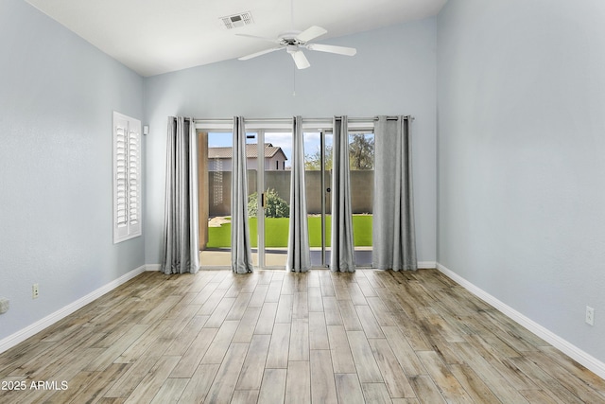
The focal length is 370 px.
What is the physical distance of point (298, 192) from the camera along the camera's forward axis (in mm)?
5211

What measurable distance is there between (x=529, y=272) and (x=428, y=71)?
3.30m

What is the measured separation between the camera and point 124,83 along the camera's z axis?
15.4ft

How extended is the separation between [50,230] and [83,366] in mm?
1411

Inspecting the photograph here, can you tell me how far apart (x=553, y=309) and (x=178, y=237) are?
441 centimetres

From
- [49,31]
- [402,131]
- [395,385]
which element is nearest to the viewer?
[395,385]

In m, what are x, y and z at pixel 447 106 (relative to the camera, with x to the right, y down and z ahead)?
(1.96, -1.29, 4.95)

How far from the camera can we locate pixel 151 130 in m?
5.28

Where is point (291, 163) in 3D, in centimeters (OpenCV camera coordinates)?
(-16, -56, 533)

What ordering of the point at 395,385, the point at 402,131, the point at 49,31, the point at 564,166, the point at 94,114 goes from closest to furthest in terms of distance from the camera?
the point at 395,385, the point at 564,166, the point at 49,31, the point at 94,114, the point at 402,131

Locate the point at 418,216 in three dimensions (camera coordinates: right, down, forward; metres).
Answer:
(1.70, 0.21, 5.37)

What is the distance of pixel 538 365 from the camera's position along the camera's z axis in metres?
2.55

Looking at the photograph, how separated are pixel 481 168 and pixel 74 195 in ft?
14.1

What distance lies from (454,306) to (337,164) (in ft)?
7.97

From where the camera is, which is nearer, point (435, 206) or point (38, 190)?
point (38, 190)

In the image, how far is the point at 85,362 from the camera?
2.60 meters

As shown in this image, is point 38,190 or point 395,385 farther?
point 38,190

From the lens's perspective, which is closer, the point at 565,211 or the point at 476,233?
the point at 565,211

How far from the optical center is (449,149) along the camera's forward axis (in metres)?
4.92

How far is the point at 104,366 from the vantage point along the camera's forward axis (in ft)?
8.35

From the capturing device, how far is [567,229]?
274 centimetres

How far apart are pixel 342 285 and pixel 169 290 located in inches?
82.8

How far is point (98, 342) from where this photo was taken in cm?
293
